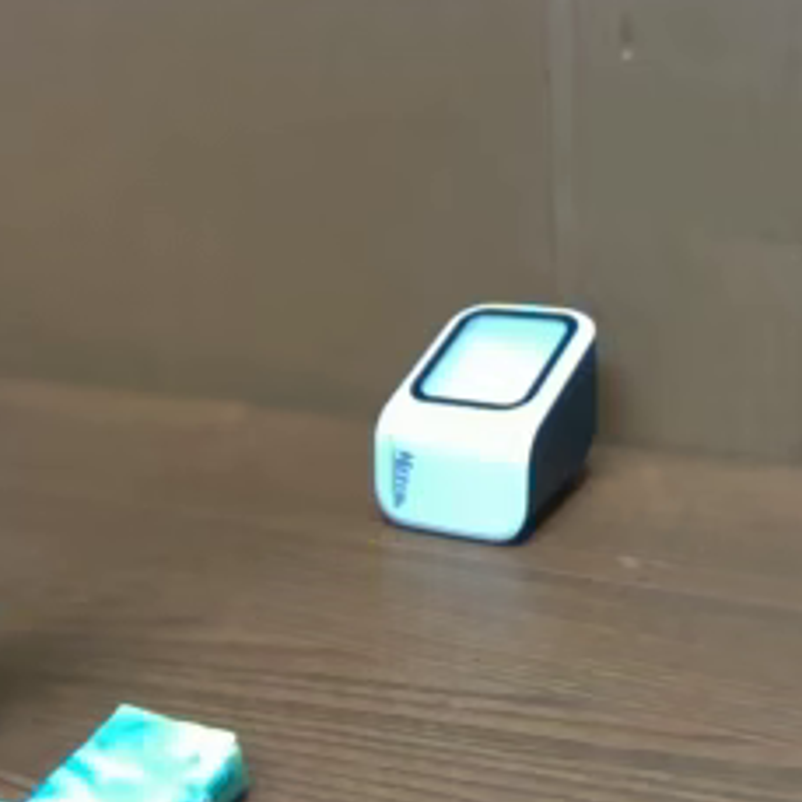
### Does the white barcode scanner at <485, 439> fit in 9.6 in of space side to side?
Yes

